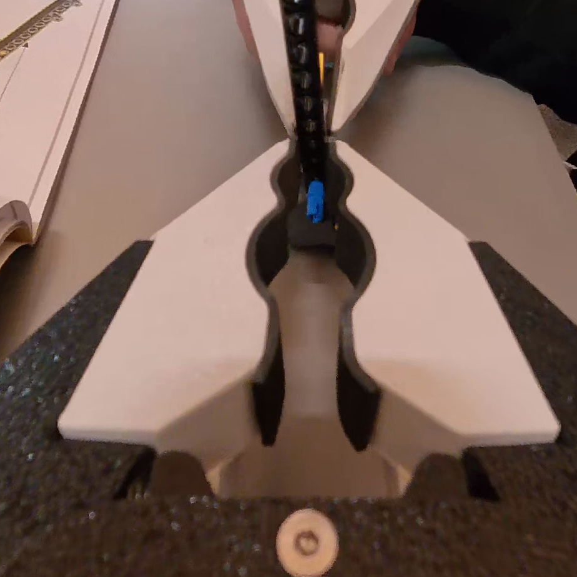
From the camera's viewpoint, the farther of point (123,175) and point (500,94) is point (500,94).
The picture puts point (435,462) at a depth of 65 mm.
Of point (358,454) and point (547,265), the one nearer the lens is point (358,454).
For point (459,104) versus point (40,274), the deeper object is point (459,104).
